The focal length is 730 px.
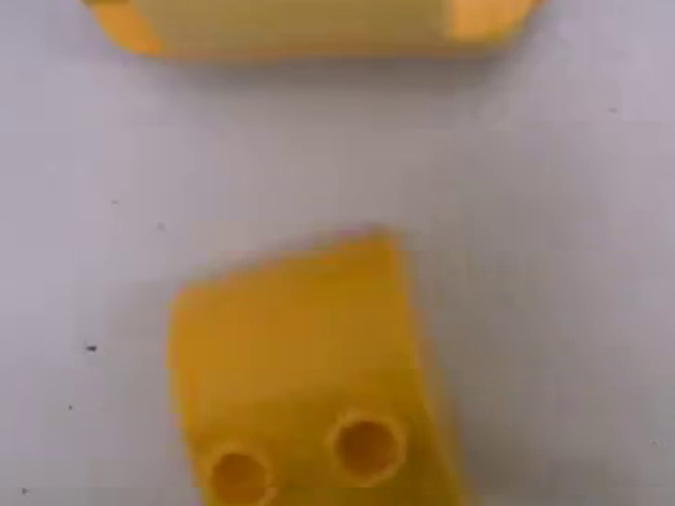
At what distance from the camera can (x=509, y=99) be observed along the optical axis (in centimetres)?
10.1

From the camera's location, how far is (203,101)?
11.0cm

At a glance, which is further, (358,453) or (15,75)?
(15,75)

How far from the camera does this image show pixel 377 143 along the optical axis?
10.5cm

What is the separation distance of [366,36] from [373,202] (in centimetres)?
2.8

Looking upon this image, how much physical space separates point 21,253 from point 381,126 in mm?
59

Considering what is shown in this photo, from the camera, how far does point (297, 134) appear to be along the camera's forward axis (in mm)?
108

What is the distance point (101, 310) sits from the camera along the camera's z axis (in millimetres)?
116

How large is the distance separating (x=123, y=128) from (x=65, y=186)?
0.042ft

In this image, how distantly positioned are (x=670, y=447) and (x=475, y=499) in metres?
0.030

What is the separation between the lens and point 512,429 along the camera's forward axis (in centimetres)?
10.5

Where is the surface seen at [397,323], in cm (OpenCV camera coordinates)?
(0.7, 0.9, 8.8)

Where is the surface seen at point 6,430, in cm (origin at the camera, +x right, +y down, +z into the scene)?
(-5.3, 2.9, 12.1)

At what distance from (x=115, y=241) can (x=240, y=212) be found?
0.066 ft

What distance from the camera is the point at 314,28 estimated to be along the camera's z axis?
0.276ft

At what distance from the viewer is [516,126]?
101mm

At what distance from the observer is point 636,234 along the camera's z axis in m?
0.099

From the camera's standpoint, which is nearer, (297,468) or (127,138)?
(297,468)

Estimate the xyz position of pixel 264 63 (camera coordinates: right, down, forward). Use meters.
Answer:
(-0.010, -0.027, 0.108)

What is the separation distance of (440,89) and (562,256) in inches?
1.15
